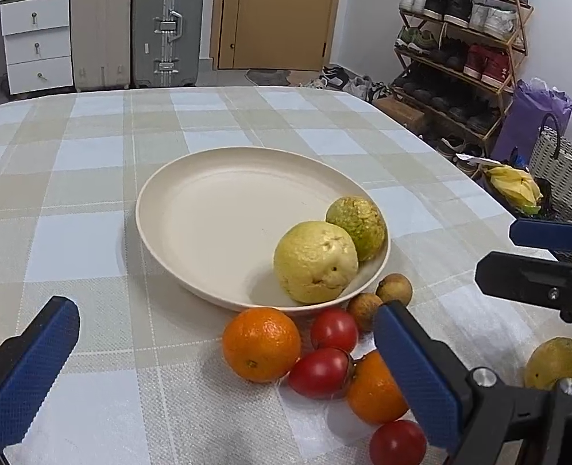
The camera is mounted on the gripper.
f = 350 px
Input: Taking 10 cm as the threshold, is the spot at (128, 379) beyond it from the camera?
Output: Yes
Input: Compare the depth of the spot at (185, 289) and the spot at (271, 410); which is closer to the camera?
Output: spot at (271, 410)
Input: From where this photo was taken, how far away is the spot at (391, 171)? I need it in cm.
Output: 50.5
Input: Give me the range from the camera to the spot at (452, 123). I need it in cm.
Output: 177.9
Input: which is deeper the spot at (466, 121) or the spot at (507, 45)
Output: spot at (466, 121)
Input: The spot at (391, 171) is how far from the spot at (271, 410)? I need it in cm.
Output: 39.5
